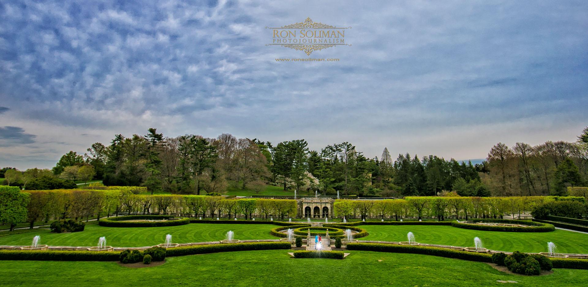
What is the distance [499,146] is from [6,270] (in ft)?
287

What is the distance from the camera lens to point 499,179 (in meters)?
68.2

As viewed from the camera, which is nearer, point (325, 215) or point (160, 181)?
point (325, 215)

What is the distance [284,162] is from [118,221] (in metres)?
48.7

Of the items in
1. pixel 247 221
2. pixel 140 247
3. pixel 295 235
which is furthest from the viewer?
pixel 247 221

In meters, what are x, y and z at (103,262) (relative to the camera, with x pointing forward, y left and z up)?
(18.50, 12.76, -7.91)

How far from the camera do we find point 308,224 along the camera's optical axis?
38781mm

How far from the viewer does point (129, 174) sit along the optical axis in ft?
214

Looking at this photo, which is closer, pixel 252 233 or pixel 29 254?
pixel 29 254

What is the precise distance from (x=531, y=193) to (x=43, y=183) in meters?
97.4

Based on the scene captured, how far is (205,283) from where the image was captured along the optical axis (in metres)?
14.7

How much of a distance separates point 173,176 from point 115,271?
174ft

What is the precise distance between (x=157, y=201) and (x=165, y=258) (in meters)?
32.7

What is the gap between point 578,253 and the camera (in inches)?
866

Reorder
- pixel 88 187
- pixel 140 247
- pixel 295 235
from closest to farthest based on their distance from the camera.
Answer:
pixel 140 247 → pixel 295 235 → pixel 88 187

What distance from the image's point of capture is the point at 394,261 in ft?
64.0

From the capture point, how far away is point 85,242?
84.5 ft

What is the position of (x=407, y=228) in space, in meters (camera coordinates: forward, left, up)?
(36.25, -14.89, -11.16)

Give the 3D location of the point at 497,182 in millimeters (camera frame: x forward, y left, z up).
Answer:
(67562, -49570, -9600)

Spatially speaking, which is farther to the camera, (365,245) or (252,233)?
(252,233)

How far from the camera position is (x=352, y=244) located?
23.3 m

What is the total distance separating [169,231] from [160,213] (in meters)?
20.4

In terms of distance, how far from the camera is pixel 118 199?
4531 centimetres
